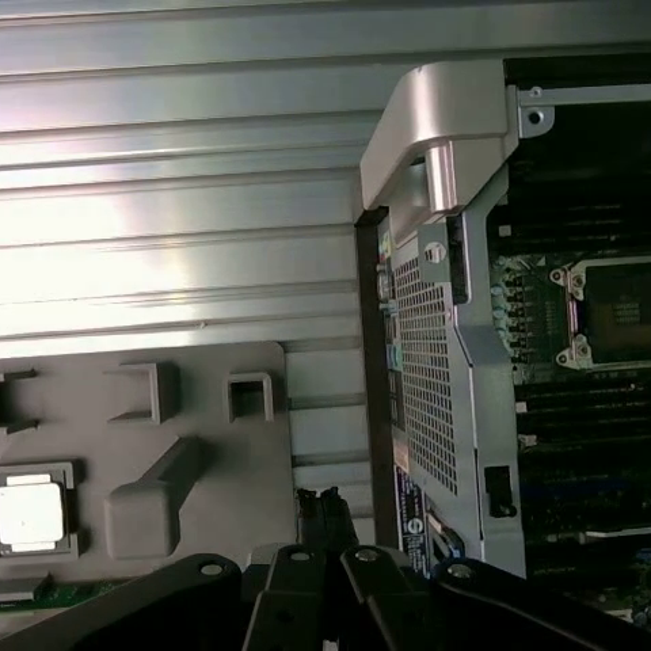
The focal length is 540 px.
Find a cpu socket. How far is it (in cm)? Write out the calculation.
Position in the image: (627, 304)
Opposite edges: (620, 259), (627, 367)
Span in pixels = √((627 − 620)² + (367 − 259)²) = 108 px
Actual span ≈ 7.3 cm
Distance from the camera = focal length × actual span / span in pixels = 540 × 7.3 / 108 = 36.5 cm
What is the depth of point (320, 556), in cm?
11.7
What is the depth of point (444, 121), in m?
0.207
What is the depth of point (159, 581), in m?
0.101
